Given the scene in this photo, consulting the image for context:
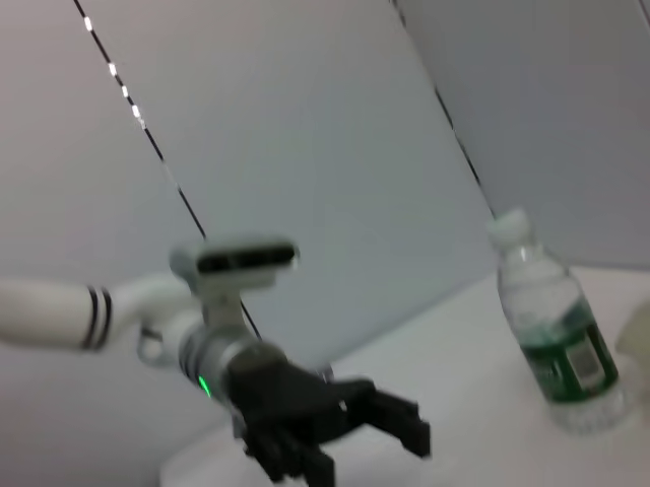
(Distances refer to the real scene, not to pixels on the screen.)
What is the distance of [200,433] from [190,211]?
0.307m

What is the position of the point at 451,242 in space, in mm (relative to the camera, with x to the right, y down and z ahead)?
(181, -3, 929)

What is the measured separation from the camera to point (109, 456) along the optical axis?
823mm

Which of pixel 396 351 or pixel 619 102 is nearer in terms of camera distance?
pixel 619 102

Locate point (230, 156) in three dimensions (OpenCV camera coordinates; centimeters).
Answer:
(-13.8, -12.0, 83.8)

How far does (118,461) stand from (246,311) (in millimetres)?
257

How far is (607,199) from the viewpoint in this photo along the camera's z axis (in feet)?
2.294

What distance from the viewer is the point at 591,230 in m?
0.753

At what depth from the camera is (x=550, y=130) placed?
72.6 cm

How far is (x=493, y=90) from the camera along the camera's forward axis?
786 mm

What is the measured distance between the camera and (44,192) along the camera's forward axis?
783 millimetres

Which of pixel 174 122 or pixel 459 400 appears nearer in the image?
pixel 459 400

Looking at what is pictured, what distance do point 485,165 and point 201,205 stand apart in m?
0.408

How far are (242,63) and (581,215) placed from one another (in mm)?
480

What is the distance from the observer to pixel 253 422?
0.382m

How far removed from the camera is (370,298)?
90.8cm

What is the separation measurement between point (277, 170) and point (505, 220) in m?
0.455

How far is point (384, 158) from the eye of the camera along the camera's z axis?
89.3 cm

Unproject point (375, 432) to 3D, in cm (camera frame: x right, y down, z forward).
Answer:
(4.4, 19.2, 63.0)

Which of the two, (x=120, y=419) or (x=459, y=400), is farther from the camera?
(x=120, y=419)

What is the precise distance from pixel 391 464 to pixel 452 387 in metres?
0.126
